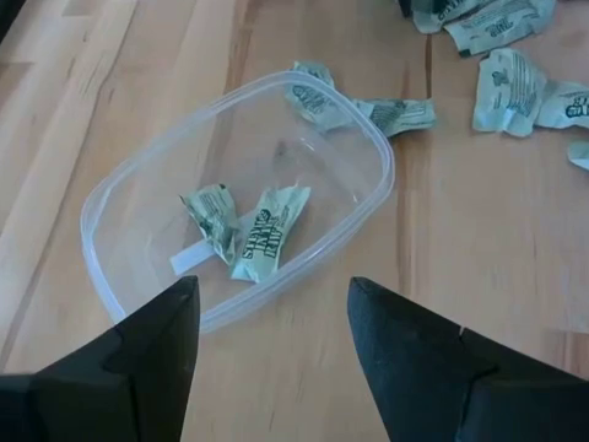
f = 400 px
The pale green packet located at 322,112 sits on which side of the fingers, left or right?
right
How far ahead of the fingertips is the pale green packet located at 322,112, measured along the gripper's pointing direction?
5.9 in
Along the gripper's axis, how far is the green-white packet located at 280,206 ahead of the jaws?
4.4 in
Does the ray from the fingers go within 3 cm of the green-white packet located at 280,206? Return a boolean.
true
